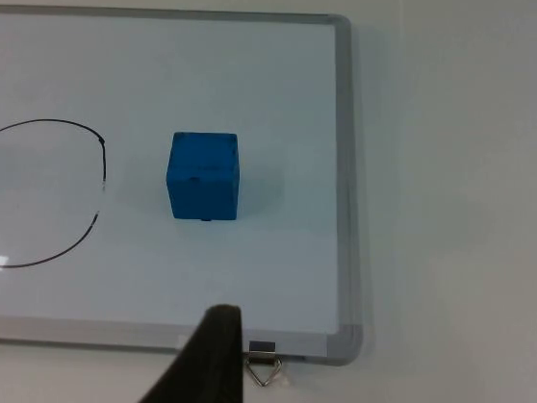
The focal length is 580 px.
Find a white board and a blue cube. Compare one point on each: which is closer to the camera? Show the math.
White board: at (138, 80), depth ~ 57.7 cm
Blue cube: at (204, 163), depth ~ 43.0 cm
Depths: 43.0 < 57.7
Closer to the camera: blue cube
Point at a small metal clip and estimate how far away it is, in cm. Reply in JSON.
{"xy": [262, 352], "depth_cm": 38.9}
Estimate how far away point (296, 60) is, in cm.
59.2
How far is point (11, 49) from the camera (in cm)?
61.2
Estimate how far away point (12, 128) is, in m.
0.538
